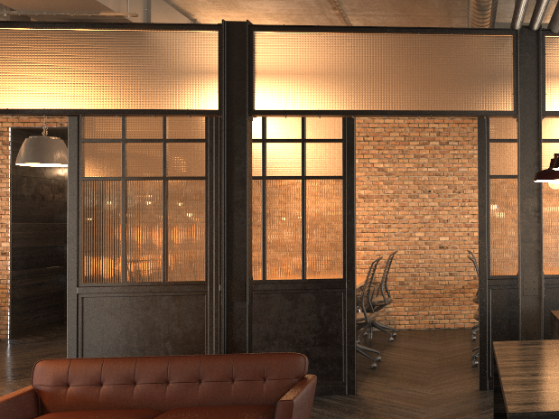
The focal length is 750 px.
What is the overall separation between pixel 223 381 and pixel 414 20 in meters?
3.37

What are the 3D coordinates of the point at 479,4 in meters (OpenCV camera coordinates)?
(1.23, -1.33, 4.73)

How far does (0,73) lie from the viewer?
5803mm

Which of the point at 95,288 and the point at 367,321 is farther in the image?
the point at 367,321

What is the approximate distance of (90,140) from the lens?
6786 mm

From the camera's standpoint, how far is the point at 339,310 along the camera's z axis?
6316mm

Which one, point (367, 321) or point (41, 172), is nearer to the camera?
point (367, 321)

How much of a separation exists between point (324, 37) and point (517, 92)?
1.36m

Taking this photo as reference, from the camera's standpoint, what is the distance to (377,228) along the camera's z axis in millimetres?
9982

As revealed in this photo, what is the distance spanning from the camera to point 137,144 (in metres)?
6.72

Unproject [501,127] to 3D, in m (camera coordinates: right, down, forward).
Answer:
(1.76, -0.68, 6.03)

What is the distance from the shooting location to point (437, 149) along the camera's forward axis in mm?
9816

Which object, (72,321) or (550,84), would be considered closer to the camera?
(550,84)

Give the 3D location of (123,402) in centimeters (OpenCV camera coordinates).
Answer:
(-82, 109, 478)

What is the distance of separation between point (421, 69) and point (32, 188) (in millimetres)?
7496

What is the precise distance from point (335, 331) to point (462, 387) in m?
1.15

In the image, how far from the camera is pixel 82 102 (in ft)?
18.6

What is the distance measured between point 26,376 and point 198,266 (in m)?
2.53

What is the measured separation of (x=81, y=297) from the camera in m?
6.79

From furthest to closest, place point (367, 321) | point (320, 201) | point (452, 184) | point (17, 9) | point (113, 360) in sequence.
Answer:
1. point (452, 184)
2. point (367, 321)
3. point (320, 201)
4. point (17, 9)
5. point (113, 360)

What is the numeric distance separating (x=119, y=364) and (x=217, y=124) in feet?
7.73

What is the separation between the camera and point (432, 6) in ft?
19.4

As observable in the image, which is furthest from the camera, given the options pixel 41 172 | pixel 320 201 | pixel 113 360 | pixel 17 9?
pixel 41 172
